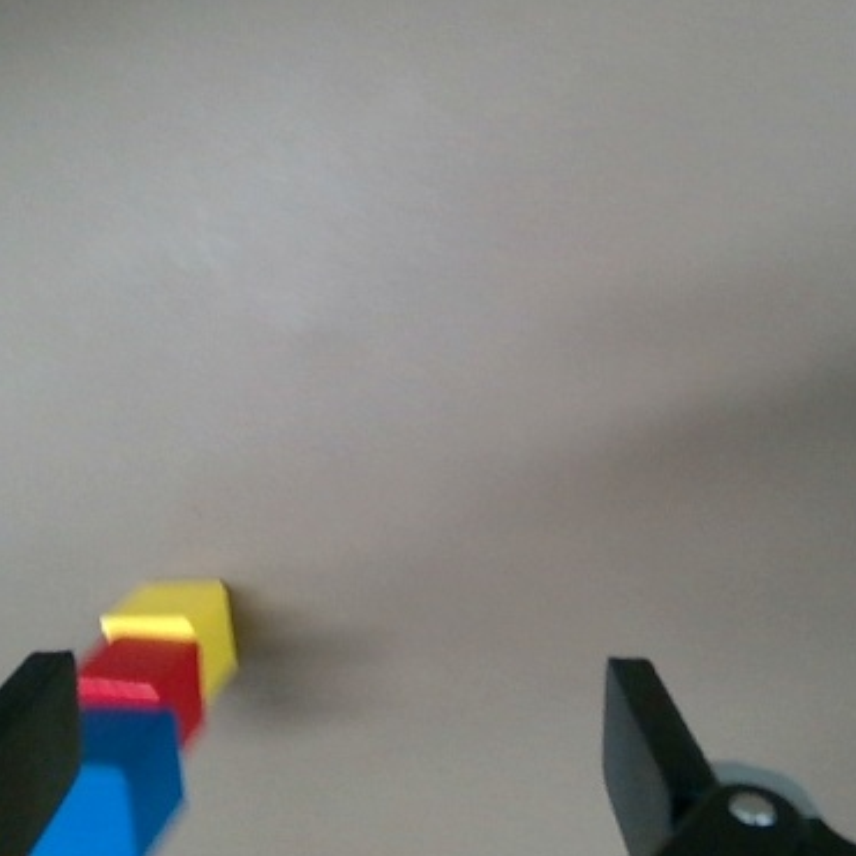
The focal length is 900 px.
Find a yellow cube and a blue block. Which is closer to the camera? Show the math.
Yellow cube: at (186, 607), depth ≈ 46.7 cm
Blue block: at (123, 797), depth ≈ 35.4 cm
Depths: 35.4 < 46.7
Answer: blue block
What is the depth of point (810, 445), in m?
0.432
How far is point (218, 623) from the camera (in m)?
0.485
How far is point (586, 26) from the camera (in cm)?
41.9
